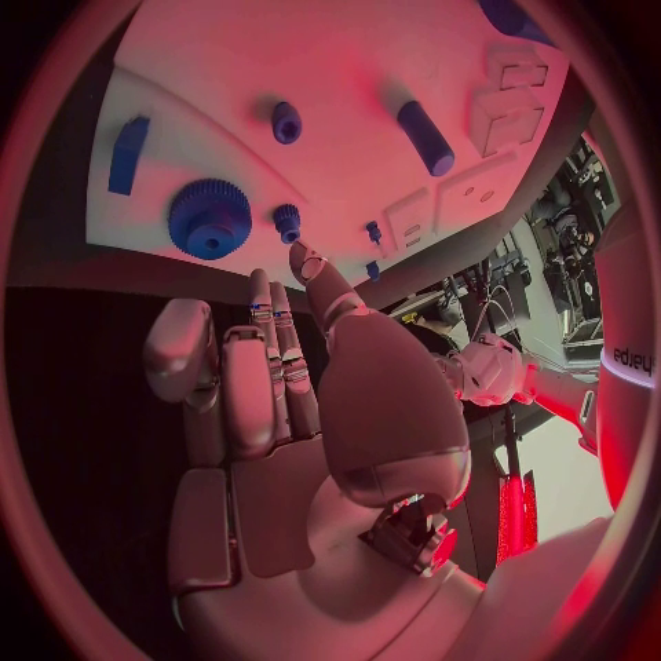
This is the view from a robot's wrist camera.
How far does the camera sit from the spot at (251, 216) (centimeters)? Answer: 12
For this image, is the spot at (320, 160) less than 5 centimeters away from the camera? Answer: no
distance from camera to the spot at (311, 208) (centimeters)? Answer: 15
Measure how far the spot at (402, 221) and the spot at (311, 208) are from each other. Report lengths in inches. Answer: 4
